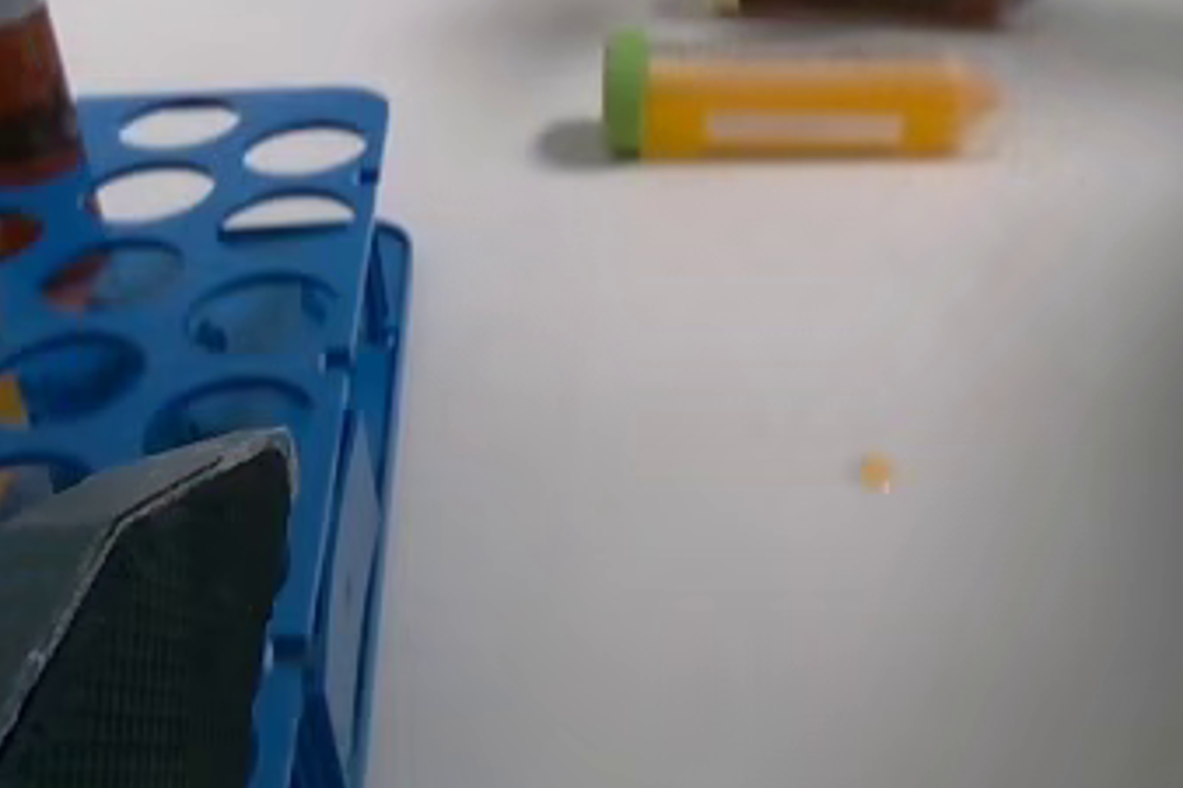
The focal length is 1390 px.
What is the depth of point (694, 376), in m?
0.305
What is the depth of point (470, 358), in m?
0.314
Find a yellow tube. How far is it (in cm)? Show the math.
Location: (680, 106)
Opposite edges: (603, 94), (995, 94)
Apparent size = 995 − 603 = 392 px
Actual size ≈ 11.0 cm
Distance = focal length × actual size / apparent size = 1390 × 11.0 / 392 = 39.0 cm
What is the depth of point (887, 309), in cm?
32.6
